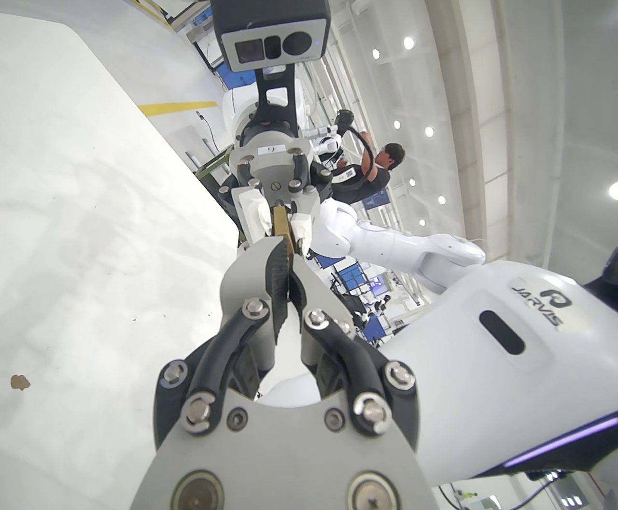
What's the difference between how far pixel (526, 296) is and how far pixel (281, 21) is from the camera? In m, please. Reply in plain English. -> The gap is 0.170 metres.
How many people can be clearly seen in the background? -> One person
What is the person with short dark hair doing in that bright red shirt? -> The person's shirt is not bright red; it is black or very dark.
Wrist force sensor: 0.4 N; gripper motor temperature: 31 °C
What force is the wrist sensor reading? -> The wrist force sensor is reading 0.4 N.
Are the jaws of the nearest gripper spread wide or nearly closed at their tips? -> Nearly closed
